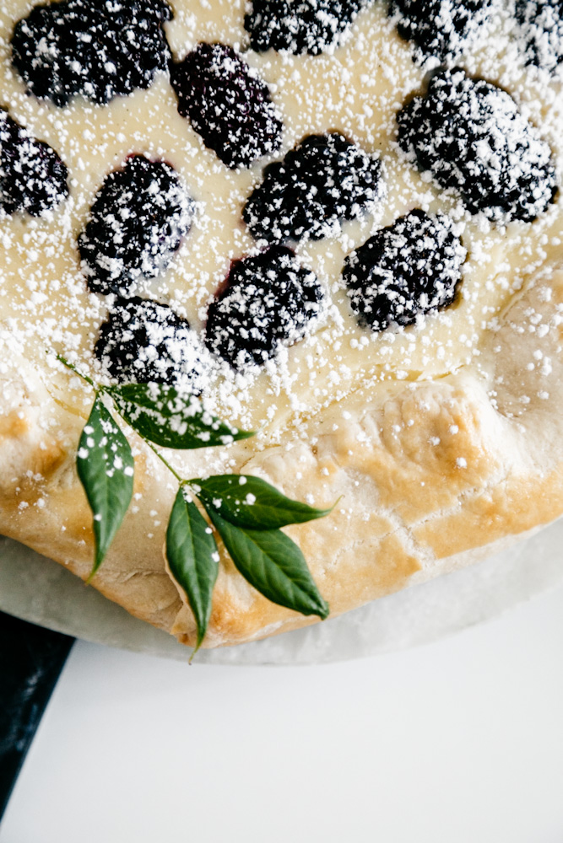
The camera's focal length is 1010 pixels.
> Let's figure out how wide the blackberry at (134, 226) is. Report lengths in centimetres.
Somewhere near 1.7 centimetres.
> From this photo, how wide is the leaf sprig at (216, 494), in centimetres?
Close to 3.6 centimetres.
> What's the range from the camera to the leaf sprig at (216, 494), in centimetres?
The depth is 16.9 centimetres.
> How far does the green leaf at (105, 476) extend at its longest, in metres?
That's around 0.030 metres.
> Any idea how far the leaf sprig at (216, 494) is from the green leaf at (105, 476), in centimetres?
Estimated: 1.9 centimetres.
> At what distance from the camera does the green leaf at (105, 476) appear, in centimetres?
Estimated at 16.4 centimetres.
